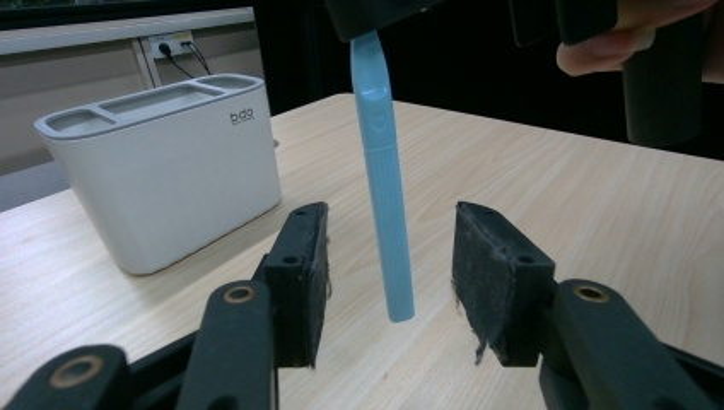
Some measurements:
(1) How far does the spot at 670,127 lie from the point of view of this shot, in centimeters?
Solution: Around 14.2 centimeters.
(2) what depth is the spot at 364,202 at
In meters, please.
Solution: The spot at 364,202 sits about 0.345 meters away.
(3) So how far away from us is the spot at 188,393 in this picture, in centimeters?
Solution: The depth is 4.8 centimeters.
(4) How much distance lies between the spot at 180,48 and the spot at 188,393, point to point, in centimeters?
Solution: About 173.7 centimeters apart.
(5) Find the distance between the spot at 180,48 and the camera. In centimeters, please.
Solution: Roughly 148.9 centimeters from the viewpoint.
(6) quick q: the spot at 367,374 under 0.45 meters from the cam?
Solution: Yes.
